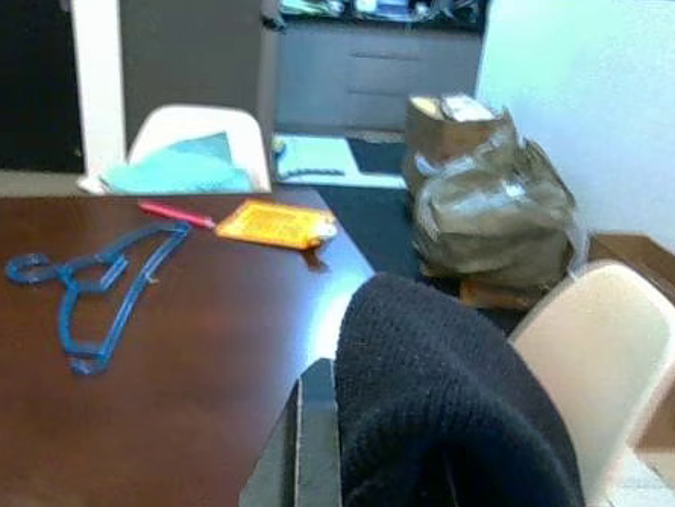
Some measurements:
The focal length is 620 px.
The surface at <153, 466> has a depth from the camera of 18 in.
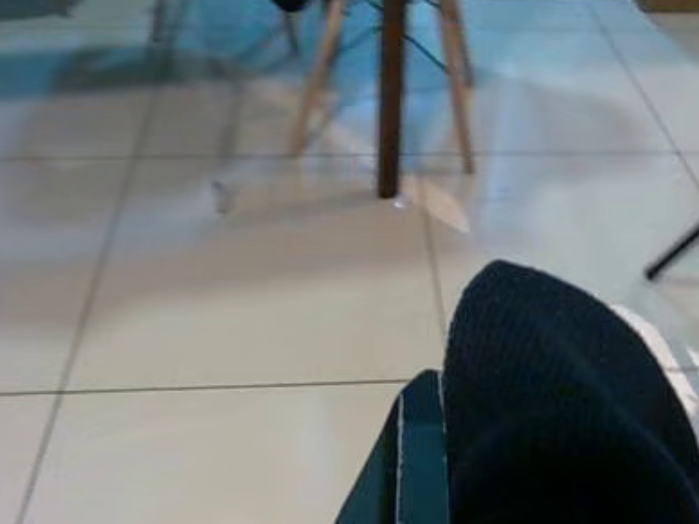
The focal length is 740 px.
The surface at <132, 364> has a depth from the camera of 44 in.
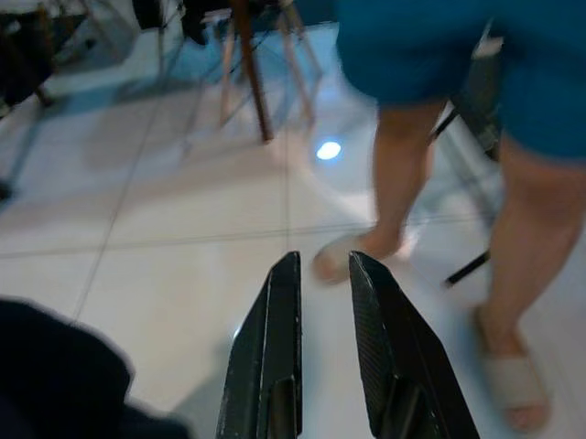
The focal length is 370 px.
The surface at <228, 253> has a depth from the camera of 41 in.
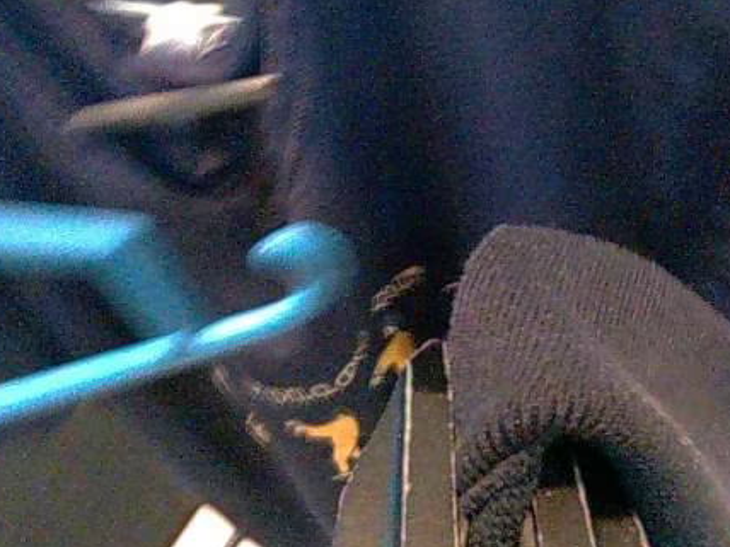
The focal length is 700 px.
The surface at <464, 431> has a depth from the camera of 3 in.
